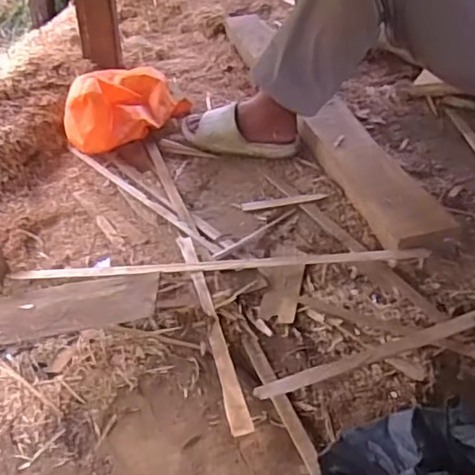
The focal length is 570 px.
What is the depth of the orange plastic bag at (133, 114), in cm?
144.7
